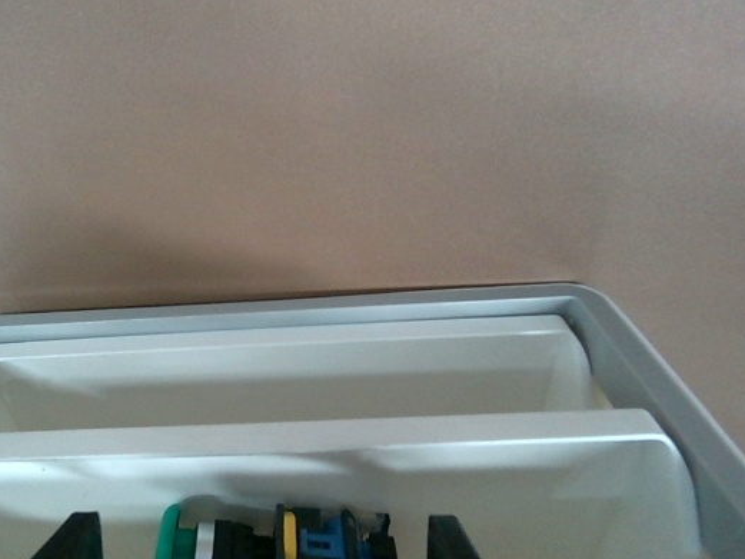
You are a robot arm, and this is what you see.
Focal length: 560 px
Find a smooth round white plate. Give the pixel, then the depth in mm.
Smooth round white plate not found.

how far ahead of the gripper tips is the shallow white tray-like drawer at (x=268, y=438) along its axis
11 millimeters.

